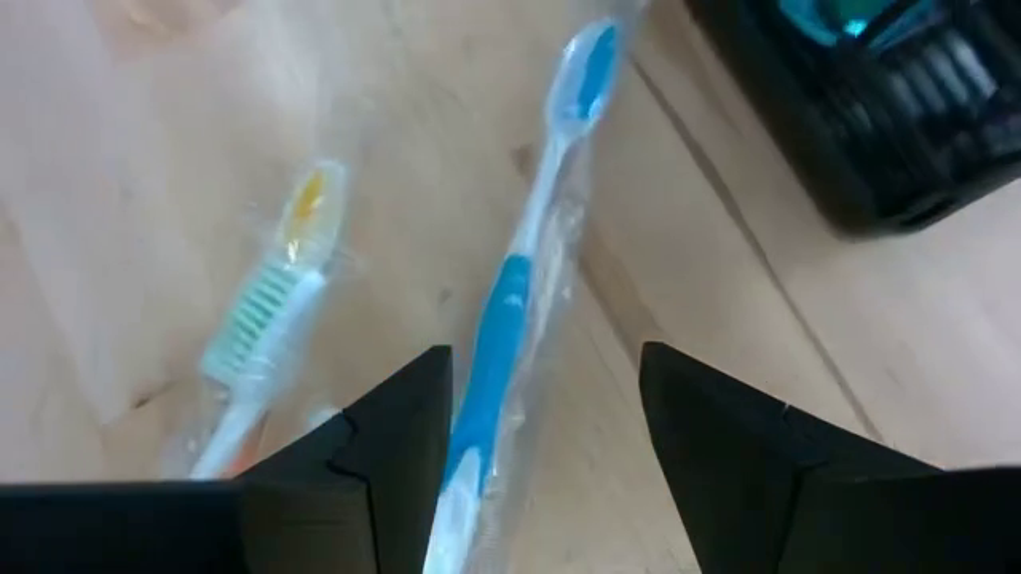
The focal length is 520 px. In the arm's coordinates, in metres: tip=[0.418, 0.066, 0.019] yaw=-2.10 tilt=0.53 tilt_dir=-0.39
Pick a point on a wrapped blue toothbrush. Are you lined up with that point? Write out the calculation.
Wrapped blue toothbrush: at (511, 318)
Spot straight below the gripper: (556, 369)
Gap right in the image ≈ -0.011 m
Gap up in the image ≈ 0.013 m
Image right, in the arm's axes = (cos(yaw), sin(yaw)) = (cos(-2.10), sin(-2.10)) = (-0.505, -0.863)
Image up, in the arm's axes = (-sin(yaw), cos(yaw)) = (0.863, -0.505)
Move = gap right × image right + gap up × image up = -0.011 × (-0.505, -0.863) + 0.013 × (0.863, -0.505) = (0.017, 0.003) m
Goal = tip + move = (0.418, 0.066) + (0.017, 0.003) = (0.435, 0.069) m
Length of the move = √(0.017² + 0.003²) = 0.017 m
Lined up (within 0.02 m)? 0.017 < 0.02, so yes
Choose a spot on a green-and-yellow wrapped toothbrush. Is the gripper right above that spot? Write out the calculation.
Green-and-yellow wrapped toothbrush: at (265, 318)
Spot straight below the gripper: (556, 369)
Gap right in the image ≈ -0.076 m
Gap up in the image ≈ 0.013 m
Image right, in the arm's axes = (cos(yaw), sin(yaw)) = (cos(-2.10), sin(-2.10)) = (-0.505, -0.863)
Image up, in the arm's axes = (-sin(yaw), cos(yaw)) = (0.863, -0.505)
Move = gap right × image right + gap up × image up = -0.076 × (-0.505, -0.863) + 0.013 × (0.863, -0.505) = (0.050, 0.059) m
Goal = tip + move = (0.418, 0.066) + (0.050, 0.059) = (0.468, 0.125) m
Length of the move = √(0.050² + 0.059²) = 0.077 m
Lined up (within 0.02 m)? 0.077 ≥ 0.02, so no
